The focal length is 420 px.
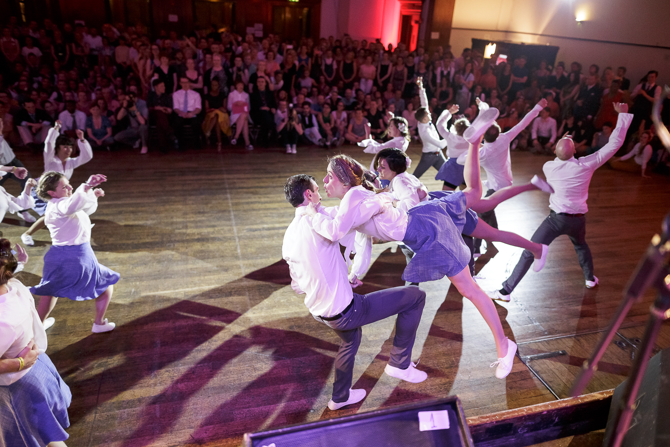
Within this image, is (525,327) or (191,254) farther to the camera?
(191,254)

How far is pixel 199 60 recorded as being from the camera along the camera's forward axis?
309 inches

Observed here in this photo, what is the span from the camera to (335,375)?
232cm

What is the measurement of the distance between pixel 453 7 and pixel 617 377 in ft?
36.0

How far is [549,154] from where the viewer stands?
8161mm

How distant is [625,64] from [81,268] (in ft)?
36.3

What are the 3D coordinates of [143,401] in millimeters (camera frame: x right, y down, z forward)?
(-1051, 974, 2312)

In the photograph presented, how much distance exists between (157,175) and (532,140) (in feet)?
22.6

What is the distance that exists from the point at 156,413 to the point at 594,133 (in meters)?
9.02

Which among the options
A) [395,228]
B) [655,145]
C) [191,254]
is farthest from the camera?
[655,145]

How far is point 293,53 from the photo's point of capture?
7.95 meters

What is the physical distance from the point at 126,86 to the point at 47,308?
5880mm

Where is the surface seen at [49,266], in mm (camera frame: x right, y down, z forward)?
(-1712, 257, 2535)

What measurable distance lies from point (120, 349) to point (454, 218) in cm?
225

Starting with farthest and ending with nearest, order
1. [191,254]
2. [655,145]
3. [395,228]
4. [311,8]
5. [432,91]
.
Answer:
[311,8] → [432,91] → [655,145] → [191,254] → [395,228]

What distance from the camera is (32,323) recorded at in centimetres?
170

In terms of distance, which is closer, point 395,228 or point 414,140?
point 395,228

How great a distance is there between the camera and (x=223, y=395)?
2.38m

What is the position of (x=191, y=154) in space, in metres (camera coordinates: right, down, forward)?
(-2.33, -1.13, 6.88)

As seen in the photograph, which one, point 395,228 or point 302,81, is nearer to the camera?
point 395,228

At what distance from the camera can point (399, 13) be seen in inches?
525

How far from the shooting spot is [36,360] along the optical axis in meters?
1.70

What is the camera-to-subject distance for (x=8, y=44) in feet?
22.7
